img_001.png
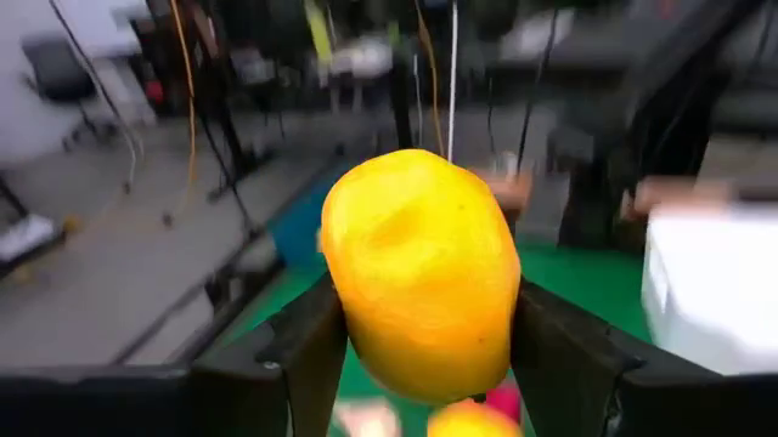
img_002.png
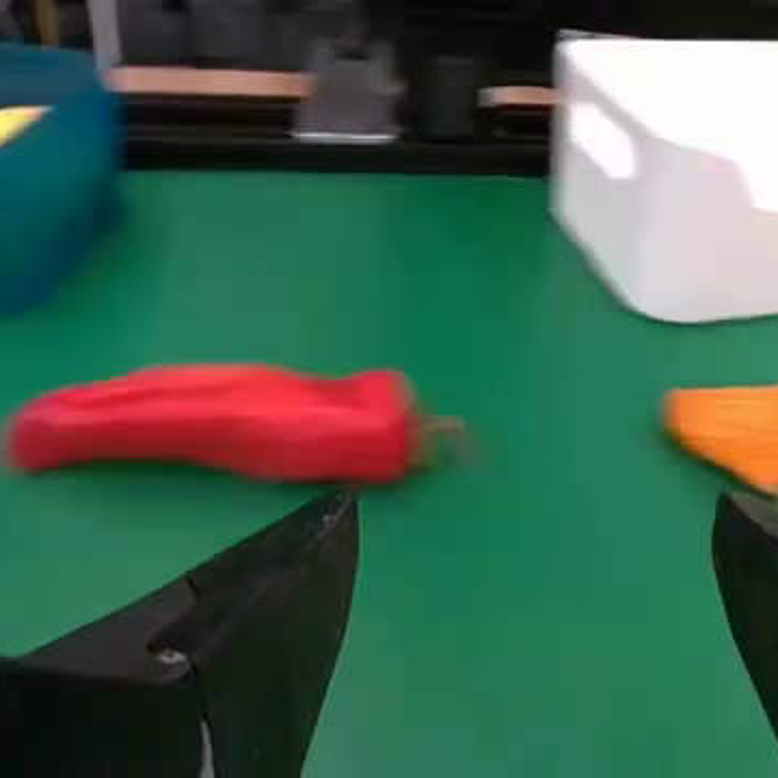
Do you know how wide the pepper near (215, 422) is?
3.1cm
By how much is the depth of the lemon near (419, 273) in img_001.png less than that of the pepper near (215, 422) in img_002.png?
12.3cm
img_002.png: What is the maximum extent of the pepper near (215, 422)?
13.8cm
